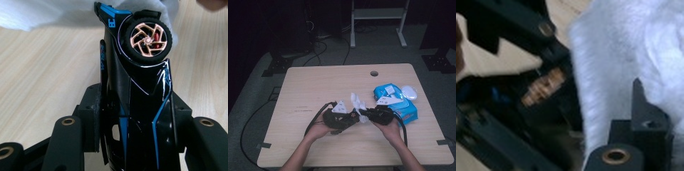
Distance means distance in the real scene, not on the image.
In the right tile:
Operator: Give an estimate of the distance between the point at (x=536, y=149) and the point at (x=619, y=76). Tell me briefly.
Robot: About 6 cm apart.
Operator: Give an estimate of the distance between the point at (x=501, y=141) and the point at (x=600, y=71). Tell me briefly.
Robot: About 5 cm apart.
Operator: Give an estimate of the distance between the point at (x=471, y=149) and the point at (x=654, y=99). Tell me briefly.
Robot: About 9 cm apart.
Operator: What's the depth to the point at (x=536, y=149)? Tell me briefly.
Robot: 15 cm.
